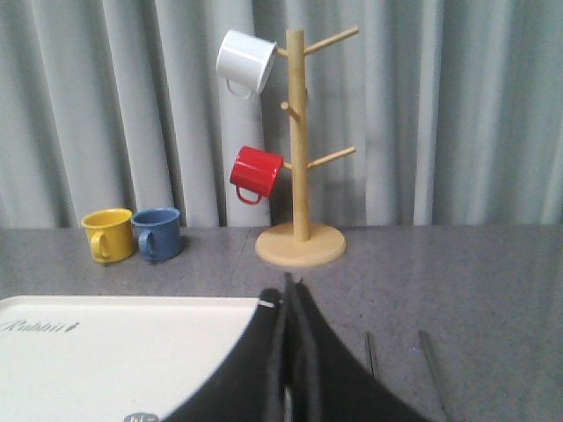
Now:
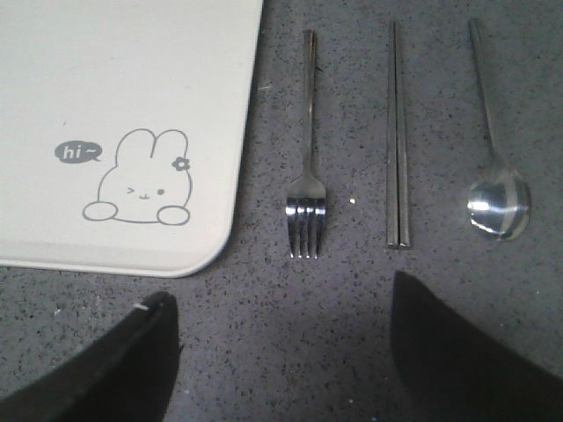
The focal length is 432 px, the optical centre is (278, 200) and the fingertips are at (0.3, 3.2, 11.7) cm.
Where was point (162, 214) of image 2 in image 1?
out of view
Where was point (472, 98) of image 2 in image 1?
[429, 382]
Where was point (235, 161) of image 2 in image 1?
out of view
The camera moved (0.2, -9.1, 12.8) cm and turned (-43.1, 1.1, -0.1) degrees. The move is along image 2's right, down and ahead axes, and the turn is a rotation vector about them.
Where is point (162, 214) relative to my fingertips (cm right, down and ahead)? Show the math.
Same point in image 1: out of view, so can't triangulate
Depth by eye ≈ 27.2 cm
Right of the camera = (x − centre x) × depth ÷ focal length = (162 − 278) × 27.2 ÷ 432 = -7.3 cm
Down from the camera = (y − centre y) × depth ÷ focal length = (214 − 200) × 27.2 ÷ 432 = 0.9 cm
From the fingertips = (right, down, depth) − fingertips = (-7.3, 0.9, 27.2) − (0.3, 3.2, 11.7) = (-7.6, -2.3, 15.5) cm
Between the fingers? no
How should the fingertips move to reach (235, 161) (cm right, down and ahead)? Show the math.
Same point in image 1: out of view, so can't triangulate
Depth by eye ≈ 27.5 cm
Right of the camera = (x − centre x) × depth ÷ focal length = (235 − 278) × 27.5 ÷ 432 = -2.7 cm
Down from the camera = (y − centre y) × depth ÷ focal length = (161 − 200) × 27.5 ÷ 432 = -2.5 cm
From the fingertips = (right, down, depth) − fingertips = (-2.7, -2.5, 27.5) − (0.3, 3.2, 11.7) = (-3.0, -5.7, 15.8) cm
Between the fingers? no
